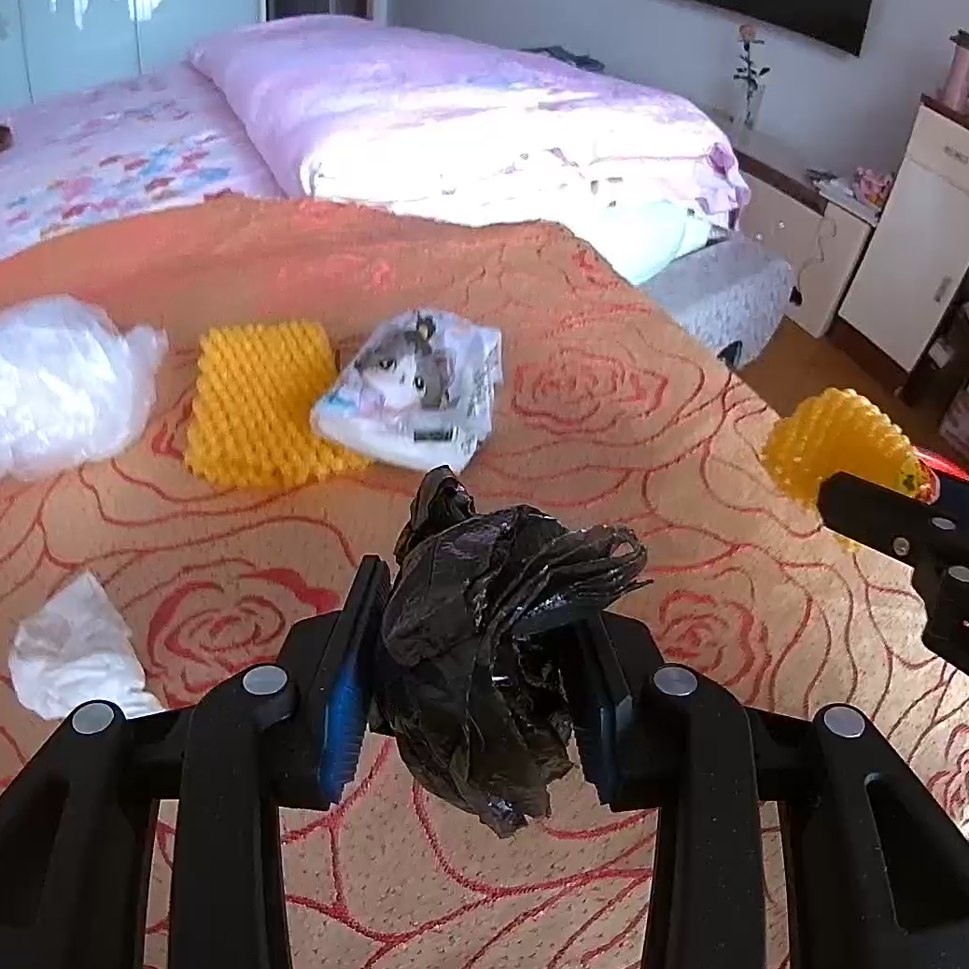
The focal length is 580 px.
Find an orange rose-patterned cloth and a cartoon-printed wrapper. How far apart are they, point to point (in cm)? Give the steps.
Orange rose-patterned cloth: pixel (223, 629), depth ≈ 16.6 cm
Cartoon-printed wrapper: pixel (415, 390), depth ≈ 20.8 cm
Offset in the image plane ≈ 9.9 cm
Depth offset = 20.8 - 16.6 = 4.2 cm
Straight-line distance = sqrt(offset in the image plane^2 + depth offset^2) = sqrt(9.9^2 + 4.2^2) = 10.8 cm
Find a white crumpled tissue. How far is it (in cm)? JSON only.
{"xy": [76, 653], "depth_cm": 12.4}
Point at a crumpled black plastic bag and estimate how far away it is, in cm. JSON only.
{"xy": [491, 632], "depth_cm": 8.4}
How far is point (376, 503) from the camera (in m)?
0.209
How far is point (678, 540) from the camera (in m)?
0.209
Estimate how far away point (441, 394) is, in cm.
21.4
